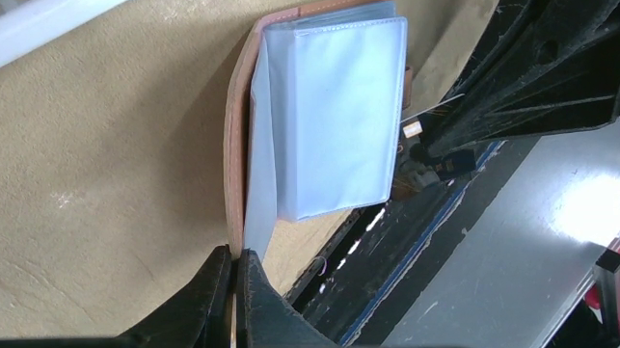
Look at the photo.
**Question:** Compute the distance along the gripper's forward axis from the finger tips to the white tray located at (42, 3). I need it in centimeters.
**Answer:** ~1.7 cm

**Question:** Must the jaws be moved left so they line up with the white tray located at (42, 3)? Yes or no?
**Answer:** yes

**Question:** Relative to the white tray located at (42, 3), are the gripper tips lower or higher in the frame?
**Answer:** lower

